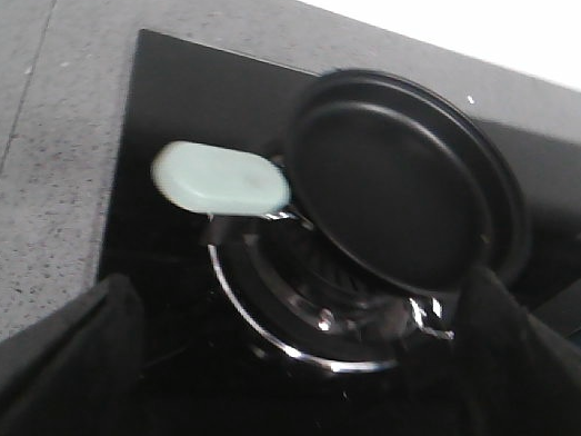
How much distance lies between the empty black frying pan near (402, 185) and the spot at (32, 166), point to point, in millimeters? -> Around 228mm
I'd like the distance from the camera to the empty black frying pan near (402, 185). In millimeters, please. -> Around 347mm
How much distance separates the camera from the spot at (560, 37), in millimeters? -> Around 582mm
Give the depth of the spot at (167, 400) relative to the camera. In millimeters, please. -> Around 290mm
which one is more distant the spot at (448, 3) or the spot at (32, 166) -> The spot at (448, 3)
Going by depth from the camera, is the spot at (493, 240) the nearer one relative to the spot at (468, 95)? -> Yes
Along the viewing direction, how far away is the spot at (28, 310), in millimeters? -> Around 293mm
